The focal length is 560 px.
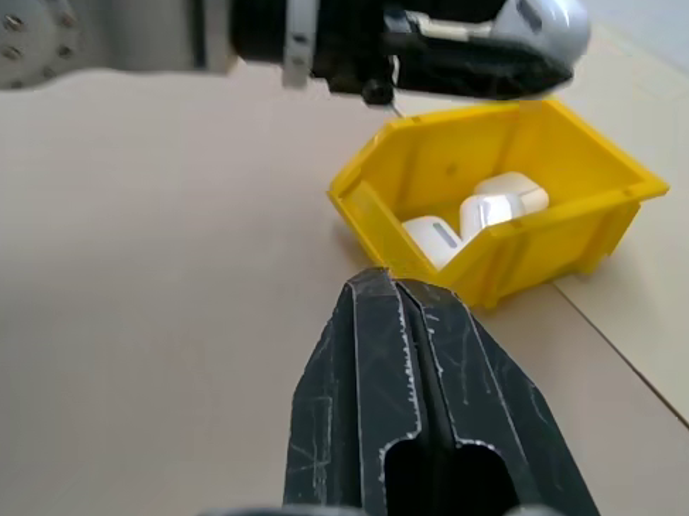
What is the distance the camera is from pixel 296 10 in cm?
21.1

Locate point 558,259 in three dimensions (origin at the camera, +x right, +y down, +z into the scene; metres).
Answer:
(0.130, 0.001, 0.338)

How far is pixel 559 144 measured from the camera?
0.382 meters

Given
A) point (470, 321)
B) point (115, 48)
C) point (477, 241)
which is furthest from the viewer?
point (477, 241)

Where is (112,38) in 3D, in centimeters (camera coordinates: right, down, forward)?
(-8.8, -8.3, 21.2)

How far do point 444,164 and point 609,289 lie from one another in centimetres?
14.0

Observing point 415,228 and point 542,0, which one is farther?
point 415,228

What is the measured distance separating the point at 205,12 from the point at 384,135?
0.504 ft

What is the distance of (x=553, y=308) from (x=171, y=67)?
265 mm

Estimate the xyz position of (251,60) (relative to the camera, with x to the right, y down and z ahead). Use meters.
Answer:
(-0.040, -0.084, 0.238)

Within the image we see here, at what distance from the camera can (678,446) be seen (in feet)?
0.983

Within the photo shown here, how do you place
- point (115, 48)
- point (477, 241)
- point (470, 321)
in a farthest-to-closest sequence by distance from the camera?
point (477, 241) → point (115, 48) → point (470, 321)

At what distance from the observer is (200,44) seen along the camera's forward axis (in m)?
0.223

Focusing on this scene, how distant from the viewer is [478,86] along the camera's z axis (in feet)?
0.763

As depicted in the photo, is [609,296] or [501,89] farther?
[609,296]

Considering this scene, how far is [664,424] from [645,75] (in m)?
0.473

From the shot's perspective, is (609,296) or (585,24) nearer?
(585,24)

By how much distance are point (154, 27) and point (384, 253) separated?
176 millimetres

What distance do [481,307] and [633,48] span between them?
512 millimetres

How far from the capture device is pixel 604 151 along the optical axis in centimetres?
35.1

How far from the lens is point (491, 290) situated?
31.1 centimetres

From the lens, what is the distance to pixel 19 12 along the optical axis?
19.3 cm

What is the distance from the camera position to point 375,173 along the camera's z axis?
13.98 inches
